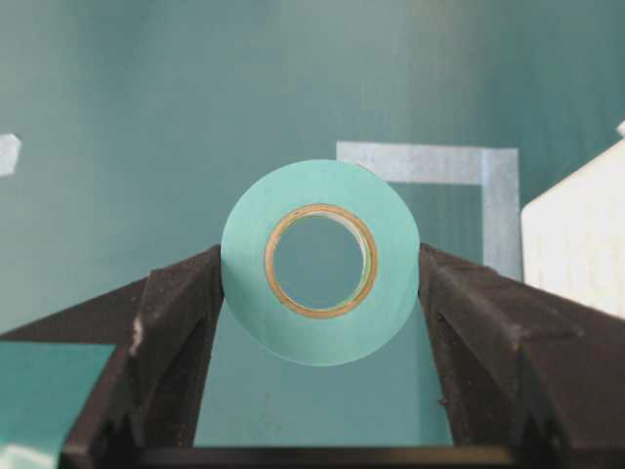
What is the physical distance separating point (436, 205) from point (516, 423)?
206mm

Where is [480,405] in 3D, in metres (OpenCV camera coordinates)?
(0.032, 0.030, 0.118)

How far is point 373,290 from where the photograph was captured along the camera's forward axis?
157 mm

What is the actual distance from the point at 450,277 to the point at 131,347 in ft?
0.213

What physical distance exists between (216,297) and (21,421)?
0.232ft

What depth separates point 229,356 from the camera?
28.0cm

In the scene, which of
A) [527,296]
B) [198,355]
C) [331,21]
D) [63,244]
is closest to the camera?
[527,296]

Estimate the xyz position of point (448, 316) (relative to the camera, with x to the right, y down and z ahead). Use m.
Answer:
(0.028, 0.015, 0.128)

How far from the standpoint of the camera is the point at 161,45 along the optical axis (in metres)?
0.293

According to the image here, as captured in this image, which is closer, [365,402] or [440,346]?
[440,346]

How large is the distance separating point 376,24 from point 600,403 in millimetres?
259

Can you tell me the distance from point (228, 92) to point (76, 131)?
70 millimetres

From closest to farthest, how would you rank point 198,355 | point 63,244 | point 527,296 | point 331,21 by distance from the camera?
point 527,296 → point 198,355 → point 63,244 → point 331,21

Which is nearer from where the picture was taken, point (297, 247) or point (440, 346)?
point (440, 346)

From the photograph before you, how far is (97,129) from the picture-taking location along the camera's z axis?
0.286 m

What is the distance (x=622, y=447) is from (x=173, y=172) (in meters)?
0.237

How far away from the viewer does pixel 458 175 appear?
0.984 feet

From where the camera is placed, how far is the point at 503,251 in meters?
0.298

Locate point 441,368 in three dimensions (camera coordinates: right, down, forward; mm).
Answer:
(29, 27, 135)

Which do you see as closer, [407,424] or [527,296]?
[527,296]

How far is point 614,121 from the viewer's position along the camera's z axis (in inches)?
12.23

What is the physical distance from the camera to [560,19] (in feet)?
1.031

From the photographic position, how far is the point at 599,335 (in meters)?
0.092
